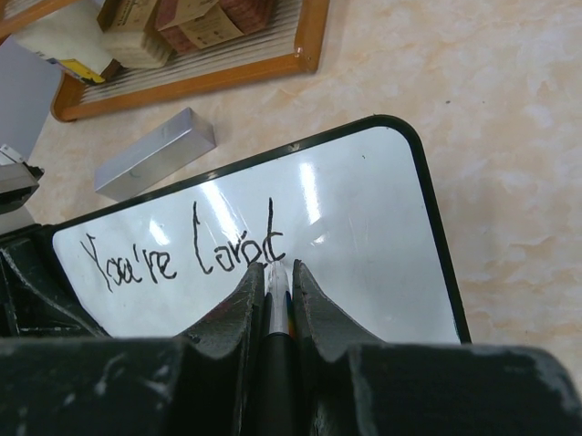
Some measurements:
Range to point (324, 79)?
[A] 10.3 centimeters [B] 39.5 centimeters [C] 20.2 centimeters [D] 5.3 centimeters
[B]
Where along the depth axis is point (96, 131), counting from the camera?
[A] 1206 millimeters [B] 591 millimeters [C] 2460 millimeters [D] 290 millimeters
[B]
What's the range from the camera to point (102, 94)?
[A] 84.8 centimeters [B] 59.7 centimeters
[B]
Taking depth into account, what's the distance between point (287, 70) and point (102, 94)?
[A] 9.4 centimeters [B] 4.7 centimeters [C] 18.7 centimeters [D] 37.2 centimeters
[D]
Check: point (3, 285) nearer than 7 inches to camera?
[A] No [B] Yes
[A]
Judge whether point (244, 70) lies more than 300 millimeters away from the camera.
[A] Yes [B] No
[A]
